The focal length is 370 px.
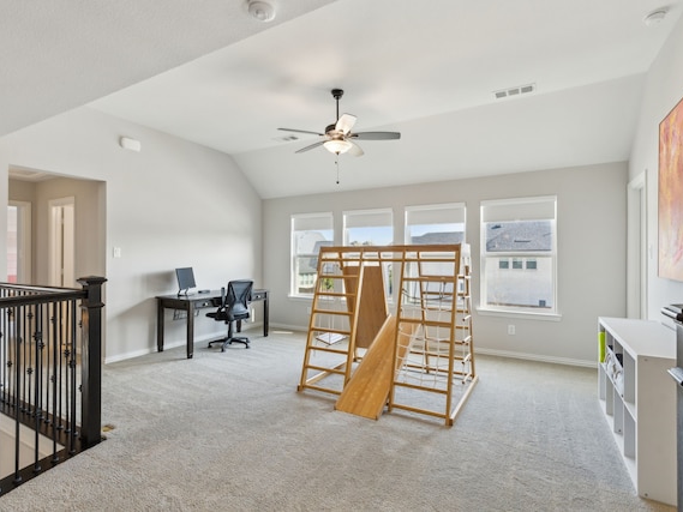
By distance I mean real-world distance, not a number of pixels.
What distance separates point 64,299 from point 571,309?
16.9 ft

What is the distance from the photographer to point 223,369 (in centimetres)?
425

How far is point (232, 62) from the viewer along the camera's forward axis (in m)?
3.16

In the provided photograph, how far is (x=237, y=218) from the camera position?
251 inches

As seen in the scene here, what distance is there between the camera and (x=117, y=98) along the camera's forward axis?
13.1 feet

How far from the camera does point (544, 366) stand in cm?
445

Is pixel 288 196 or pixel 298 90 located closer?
pixel 298 90

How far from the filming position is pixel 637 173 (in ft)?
12.3

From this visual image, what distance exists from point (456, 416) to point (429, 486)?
101 centimetres

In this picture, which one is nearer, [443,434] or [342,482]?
[342,482]

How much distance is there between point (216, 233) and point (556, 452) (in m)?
5.23

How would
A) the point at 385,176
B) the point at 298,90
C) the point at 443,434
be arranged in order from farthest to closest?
1. the point at 385,176
2. the point at 298,90
3. the point at 443,434

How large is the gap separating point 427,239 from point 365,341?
209 cm

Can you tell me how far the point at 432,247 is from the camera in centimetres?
325

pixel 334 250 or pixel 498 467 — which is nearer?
pixel 498 467

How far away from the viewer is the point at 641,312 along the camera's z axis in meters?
3.86

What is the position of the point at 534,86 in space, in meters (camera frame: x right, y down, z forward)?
(1.89, -1.66, 3.57)

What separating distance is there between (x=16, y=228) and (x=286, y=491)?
21.0ft

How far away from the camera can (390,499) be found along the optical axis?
203 centimetres

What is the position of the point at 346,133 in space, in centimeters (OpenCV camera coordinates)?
(5, -119, 356)

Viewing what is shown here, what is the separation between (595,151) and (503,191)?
3.56 ft

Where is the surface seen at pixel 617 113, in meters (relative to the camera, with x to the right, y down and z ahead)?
(2.87, -1.49, 3.80)

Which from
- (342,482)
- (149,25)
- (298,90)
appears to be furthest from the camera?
(298,90)
